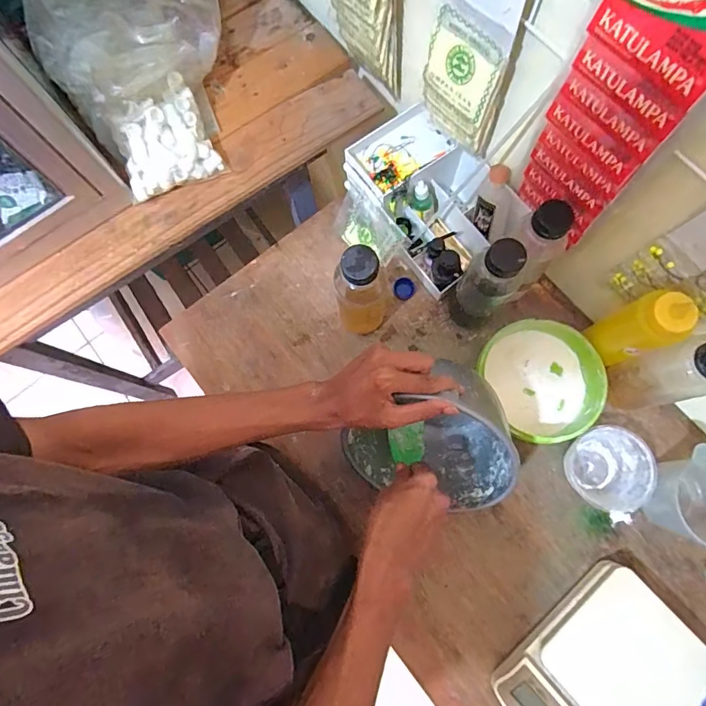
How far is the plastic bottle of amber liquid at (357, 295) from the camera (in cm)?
56.3
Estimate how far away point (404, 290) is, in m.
0.657
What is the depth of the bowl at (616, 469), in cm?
57.1
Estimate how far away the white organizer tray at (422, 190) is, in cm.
64.1
